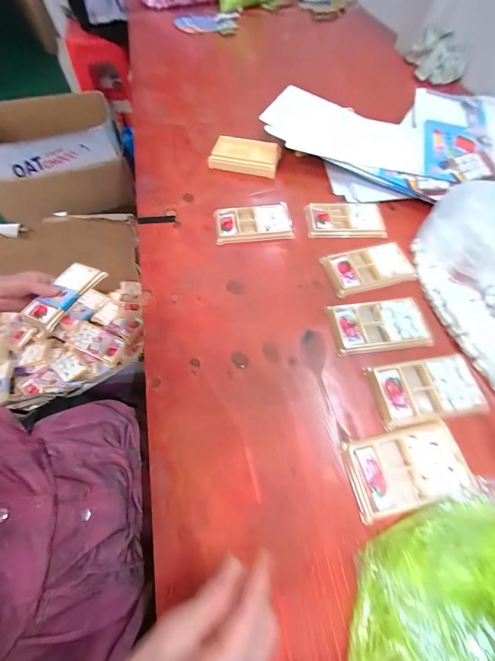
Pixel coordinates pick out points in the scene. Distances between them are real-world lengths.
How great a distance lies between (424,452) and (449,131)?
2.175 ft

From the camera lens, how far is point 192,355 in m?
0.359

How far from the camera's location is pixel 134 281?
76.3 centimetres

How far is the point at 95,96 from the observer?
3.991 ft

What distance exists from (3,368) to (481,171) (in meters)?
1.120

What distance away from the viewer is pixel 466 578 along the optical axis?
0.792ft

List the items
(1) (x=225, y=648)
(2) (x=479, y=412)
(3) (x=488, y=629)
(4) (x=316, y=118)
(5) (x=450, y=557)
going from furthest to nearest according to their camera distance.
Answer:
(4) (x=316, y=118) → (2) (x=479, y=412) → (5) (x=450, y=557) → (3) (x=488, y=629) → (1) (x=225, y=648)

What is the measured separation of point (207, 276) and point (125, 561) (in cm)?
38.2

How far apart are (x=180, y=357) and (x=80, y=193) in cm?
123.2

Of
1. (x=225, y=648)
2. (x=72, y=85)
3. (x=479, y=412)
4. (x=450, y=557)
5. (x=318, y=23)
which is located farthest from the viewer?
(x=72, y=85)

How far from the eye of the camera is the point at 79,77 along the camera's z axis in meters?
1.526

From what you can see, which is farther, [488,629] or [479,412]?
[479,412]

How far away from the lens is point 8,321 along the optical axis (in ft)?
2.183

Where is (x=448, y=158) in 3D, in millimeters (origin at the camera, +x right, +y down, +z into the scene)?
(399, -341, 510)

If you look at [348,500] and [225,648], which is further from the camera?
[348,500]

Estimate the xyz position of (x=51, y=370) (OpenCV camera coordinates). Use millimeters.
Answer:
(-468, 96, 612)

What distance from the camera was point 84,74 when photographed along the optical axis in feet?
4.931

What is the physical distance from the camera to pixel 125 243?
2.248 ft

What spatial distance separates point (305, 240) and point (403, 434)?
1.098ft

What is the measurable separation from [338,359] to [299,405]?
3.48 inches

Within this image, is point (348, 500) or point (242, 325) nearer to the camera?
point (348, 500)

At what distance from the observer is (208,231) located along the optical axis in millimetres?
468

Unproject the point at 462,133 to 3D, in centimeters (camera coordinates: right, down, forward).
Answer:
(45.6, -41.7, 54.4)
